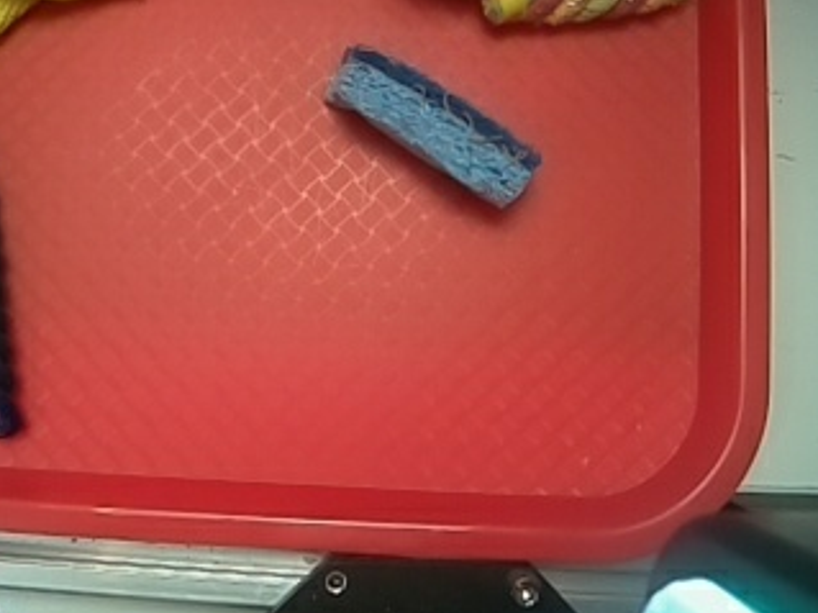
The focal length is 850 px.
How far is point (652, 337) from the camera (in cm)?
28.5
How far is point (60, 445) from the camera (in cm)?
28.9
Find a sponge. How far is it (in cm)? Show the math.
Pixel: (437, 126)
Edges: (340, 66), (528, 185)
Apparent size = √((528 - 340)² + (185 - 66)²) = 222 px
True size ≈ 7.2 cm
Distance = focal length × true size / apparent size = 850 × 7.2 / 222 = 27.6 cm
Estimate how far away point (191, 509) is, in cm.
27.5
